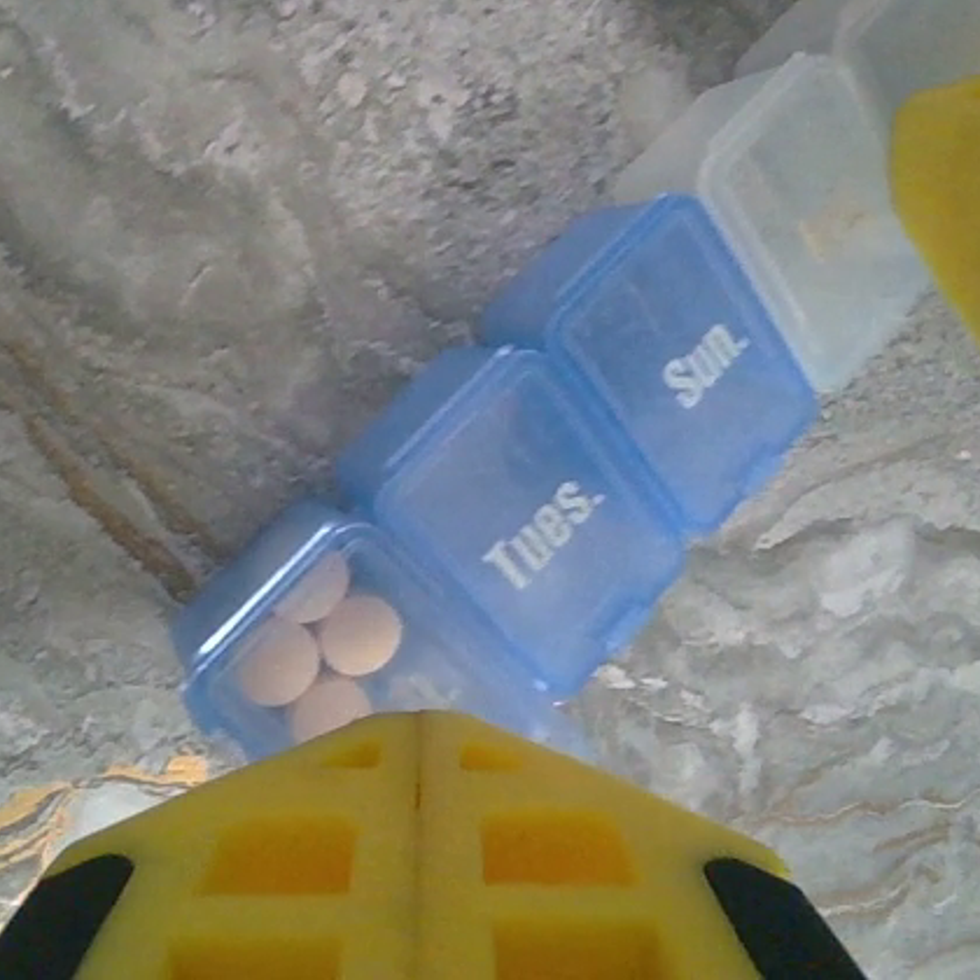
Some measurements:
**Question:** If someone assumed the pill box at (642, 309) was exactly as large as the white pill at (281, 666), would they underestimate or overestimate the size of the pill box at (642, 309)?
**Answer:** underestimate

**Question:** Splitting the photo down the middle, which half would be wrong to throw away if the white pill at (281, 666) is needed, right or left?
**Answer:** left

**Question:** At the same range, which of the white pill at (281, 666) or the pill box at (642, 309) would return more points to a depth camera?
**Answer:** the pill box

